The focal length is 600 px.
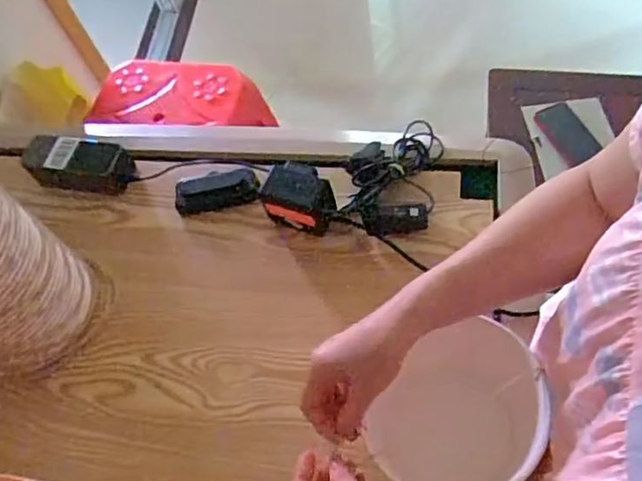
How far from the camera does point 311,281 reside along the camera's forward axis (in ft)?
2.42

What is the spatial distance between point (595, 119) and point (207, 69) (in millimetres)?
812

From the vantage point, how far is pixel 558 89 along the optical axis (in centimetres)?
124.8

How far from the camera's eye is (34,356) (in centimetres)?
72.5

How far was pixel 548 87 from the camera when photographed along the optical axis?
49.37 inches

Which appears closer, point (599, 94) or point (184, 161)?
point (184, 161)

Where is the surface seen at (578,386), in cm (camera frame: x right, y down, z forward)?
(18.2, 10.4, 41.3)

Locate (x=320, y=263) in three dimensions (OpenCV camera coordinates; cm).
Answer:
(0.0, 2.8, 74.6)

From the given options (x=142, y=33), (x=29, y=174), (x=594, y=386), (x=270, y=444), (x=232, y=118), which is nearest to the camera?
(x=594, y=386)

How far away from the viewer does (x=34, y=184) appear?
2.779 feet

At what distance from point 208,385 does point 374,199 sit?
0.29 m

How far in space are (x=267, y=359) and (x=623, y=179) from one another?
423mm

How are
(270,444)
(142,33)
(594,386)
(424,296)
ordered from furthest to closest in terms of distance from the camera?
(142,33) → (270,444) → (424,296) → (594,386)

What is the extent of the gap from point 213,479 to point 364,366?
0.819ft

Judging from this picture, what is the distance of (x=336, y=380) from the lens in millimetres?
497

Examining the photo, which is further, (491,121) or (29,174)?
(491,121)

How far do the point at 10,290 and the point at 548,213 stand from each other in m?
0.52

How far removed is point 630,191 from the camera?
1.504 ft

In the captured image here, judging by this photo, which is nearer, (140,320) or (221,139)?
(140,320)

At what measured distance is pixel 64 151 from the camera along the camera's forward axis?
2.708 ft

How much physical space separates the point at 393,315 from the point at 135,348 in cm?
36.4

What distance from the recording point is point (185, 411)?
67.7 centimetres

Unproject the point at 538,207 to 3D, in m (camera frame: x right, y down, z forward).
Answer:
(0.181, -0.028, 0.489)
